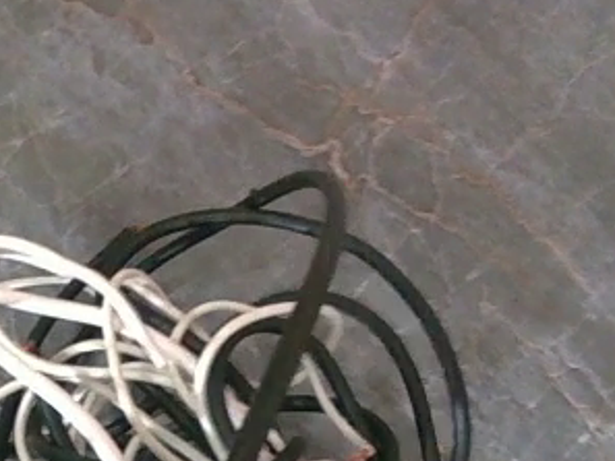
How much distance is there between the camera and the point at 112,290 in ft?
0.44

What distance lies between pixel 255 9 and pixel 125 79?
0.04 m

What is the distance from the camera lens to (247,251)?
18.6 centimetres

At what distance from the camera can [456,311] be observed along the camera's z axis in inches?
7.28

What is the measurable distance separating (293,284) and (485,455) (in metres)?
0.06

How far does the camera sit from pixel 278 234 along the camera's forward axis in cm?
18.9

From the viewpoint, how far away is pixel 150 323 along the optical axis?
144mm

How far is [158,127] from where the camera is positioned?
20.0 centimetres

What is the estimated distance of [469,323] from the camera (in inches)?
7.23

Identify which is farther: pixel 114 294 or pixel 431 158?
pixel 431 158

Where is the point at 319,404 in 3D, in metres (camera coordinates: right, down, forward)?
(0.002, 0.034, 0.159)

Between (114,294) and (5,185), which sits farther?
(5,185)

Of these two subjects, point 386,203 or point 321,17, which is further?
point 321,17

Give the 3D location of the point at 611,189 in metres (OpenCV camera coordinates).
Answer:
(0.071, -0.009, 0.204)

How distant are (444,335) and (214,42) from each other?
9.8 cm

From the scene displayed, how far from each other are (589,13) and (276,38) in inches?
3.24

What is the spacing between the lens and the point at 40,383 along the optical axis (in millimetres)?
119
